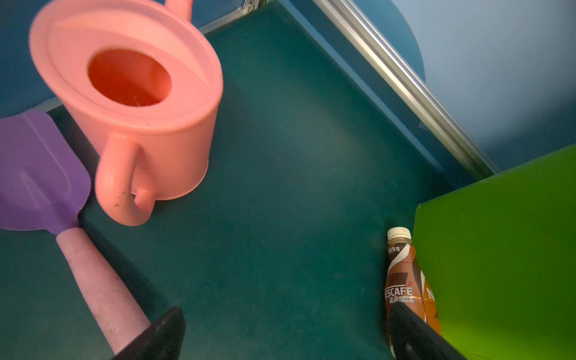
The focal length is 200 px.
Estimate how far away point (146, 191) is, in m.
0.180
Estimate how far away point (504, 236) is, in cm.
24.1
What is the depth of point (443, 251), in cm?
29.8
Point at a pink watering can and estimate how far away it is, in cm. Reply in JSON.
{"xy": [124, 60], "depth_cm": 12.5}
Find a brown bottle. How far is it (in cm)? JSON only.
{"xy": [406, 289], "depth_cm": 25.5}
